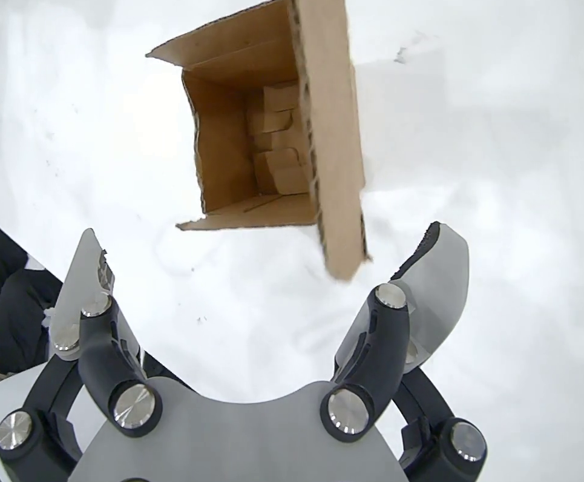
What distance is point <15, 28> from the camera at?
That's 0.272 m.
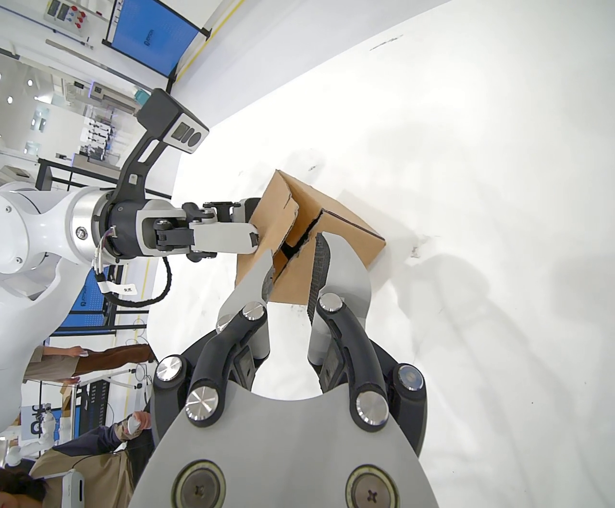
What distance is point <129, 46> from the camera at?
That's 2.906 m.
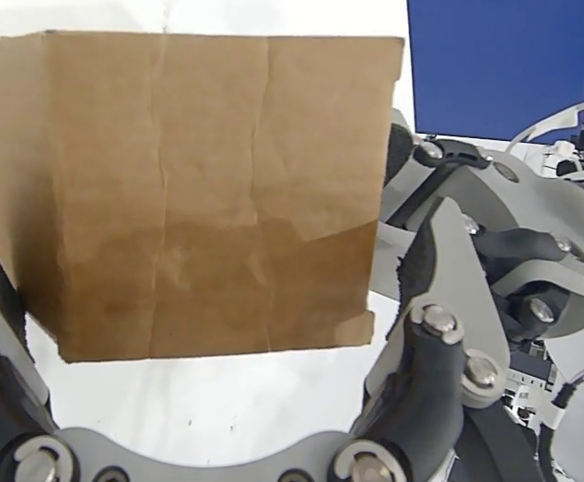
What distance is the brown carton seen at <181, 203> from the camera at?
That's 0.097 m.
